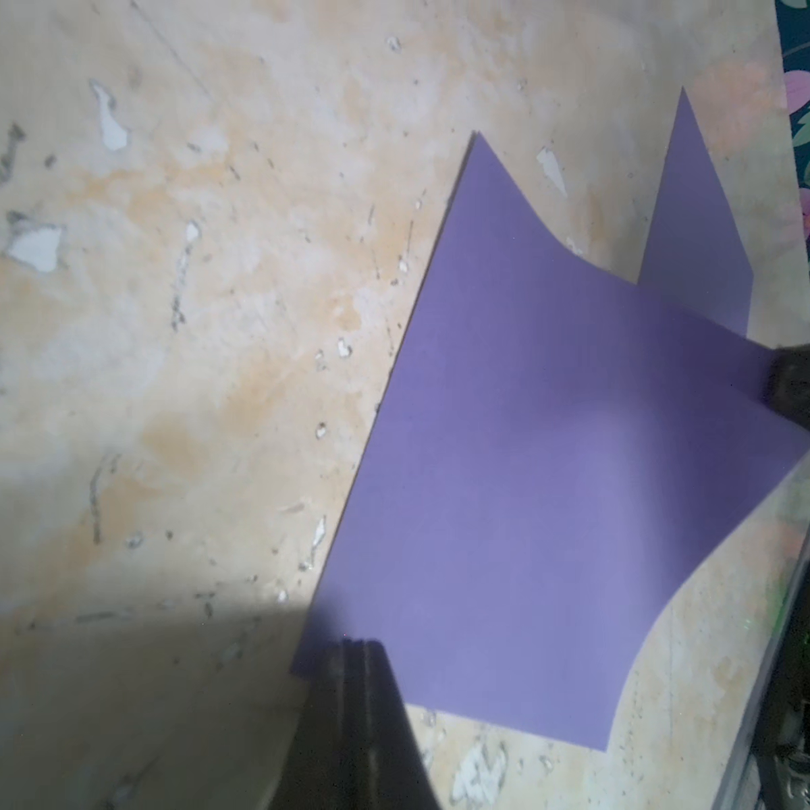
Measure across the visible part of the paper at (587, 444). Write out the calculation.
Physical size ≈ 16.4 cm
Endpoints: (491, 722), (642, 288)
Apparent size = √((642 − 491)² + (722 − 288)²) = 460 px
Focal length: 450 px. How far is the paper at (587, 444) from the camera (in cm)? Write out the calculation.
Depth = focal length × physical size / apparent size = 450 × 16.4 / 460 = 16.0 cm
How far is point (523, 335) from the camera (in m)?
0.141
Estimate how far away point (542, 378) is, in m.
0.145
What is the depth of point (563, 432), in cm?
15.0
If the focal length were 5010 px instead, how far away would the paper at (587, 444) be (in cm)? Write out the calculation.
Depth = focal length × physical size / apparent size = 5010 × 16.4 / 460 = 178.6 cm
